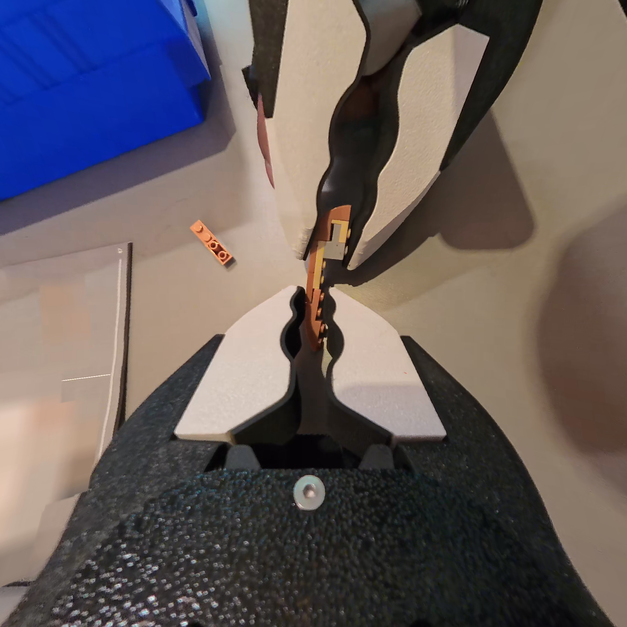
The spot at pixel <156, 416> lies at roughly seven centimetres from the camera.
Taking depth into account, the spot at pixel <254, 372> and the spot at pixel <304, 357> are seven centimetres apart.
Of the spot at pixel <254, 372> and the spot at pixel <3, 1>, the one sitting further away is the spot at pixel <3, 1>.
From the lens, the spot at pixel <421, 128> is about ten centimetres away.
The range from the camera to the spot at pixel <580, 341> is thirteen centimetres.
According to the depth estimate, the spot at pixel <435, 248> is fifteen centimetres from the camera.
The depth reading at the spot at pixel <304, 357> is fourteen centimetres.
